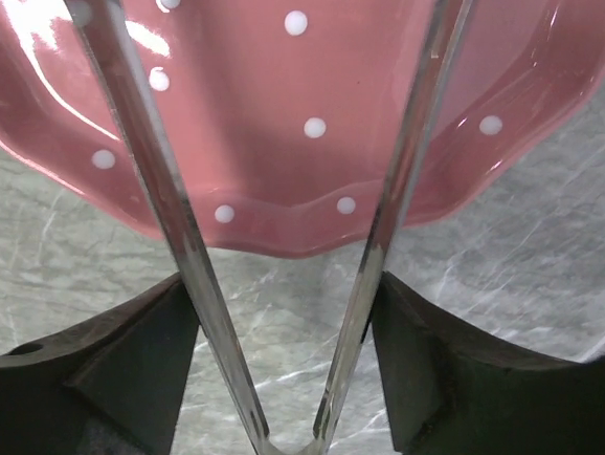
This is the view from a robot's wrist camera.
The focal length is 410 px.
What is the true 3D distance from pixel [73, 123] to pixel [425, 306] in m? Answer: 0.122 meters
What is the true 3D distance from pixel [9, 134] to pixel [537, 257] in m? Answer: 0.199 meters
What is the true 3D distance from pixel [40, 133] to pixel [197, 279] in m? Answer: 0.068 meters
